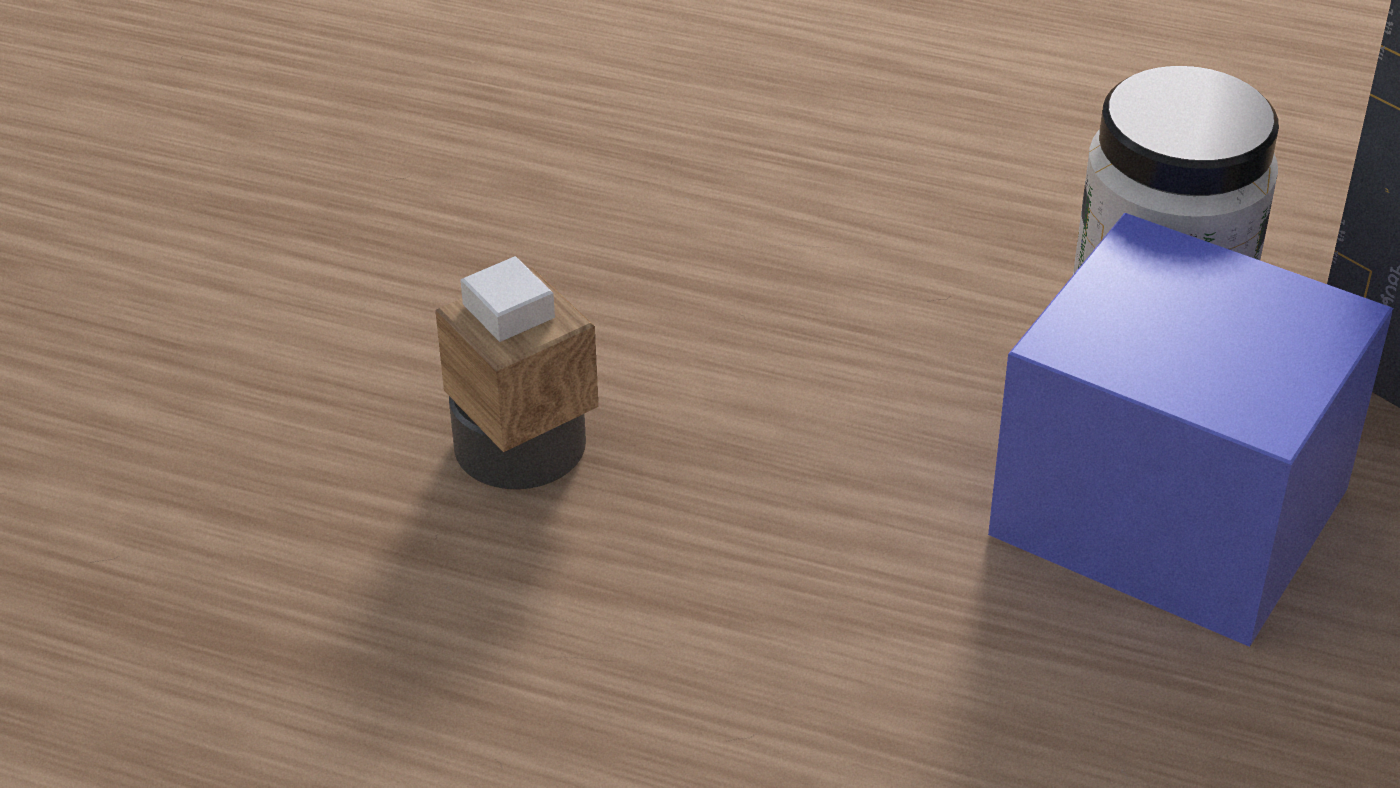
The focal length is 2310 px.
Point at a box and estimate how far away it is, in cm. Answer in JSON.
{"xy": [1184, 423], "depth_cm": 70.3}
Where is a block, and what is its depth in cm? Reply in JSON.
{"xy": [507, 298], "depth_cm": 75.6}
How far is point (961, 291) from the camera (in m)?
0.879
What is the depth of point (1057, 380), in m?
0.722
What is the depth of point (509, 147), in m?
0.950
